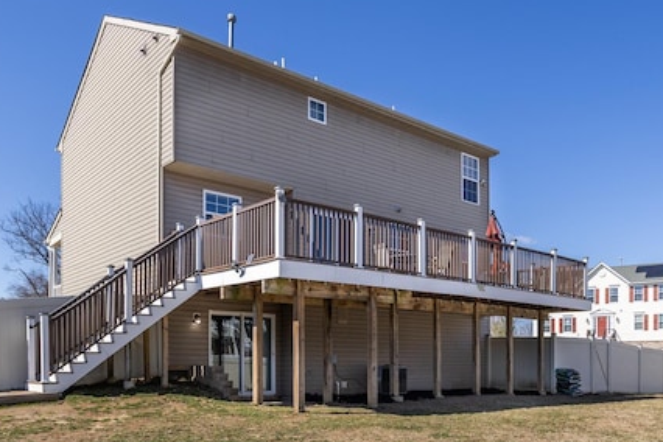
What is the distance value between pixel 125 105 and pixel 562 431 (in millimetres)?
11811

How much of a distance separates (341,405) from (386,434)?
3.41 metres

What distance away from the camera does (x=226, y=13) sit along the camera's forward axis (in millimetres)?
15306

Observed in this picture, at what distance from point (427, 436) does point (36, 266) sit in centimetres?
3424

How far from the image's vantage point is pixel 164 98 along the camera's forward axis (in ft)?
40.8

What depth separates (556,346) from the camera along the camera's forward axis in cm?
2047

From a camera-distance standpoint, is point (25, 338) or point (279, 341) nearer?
point (25, 338)

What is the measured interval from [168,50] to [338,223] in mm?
5555

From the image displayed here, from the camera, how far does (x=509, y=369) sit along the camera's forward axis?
15884 mm

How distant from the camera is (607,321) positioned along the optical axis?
46895 millimetres

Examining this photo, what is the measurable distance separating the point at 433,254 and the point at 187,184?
566cm

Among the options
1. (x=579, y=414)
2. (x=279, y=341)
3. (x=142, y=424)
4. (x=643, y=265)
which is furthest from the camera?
(x=643, y=265)

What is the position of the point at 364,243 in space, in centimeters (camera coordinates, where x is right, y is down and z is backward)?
(62, 44, -1099)

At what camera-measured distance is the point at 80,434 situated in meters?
7.22

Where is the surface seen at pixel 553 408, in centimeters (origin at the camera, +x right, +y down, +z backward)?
(472, 404, -1262)

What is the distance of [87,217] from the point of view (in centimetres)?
1558

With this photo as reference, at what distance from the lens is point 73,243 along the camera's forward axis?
16.2 meters

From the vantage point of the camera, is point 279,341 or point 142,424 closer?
point 142,424

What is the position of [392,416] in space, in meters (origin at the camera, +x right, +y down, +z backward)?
(1.08, 3.47, -10.15)

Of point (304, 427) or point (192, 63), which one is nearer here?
point (304, 427)

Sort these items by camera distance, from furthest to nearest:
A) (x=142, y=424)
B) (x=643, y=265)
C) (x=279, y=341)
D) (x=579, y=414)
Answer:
(x=643, y=265) → (x=279, y=341) → (x=579, y=414) → (x=142, y=424)

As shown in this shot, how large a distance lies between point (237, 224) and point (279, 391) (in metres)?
5.25

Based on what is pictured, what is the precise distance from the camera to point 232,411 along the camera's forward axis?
9.44 metres
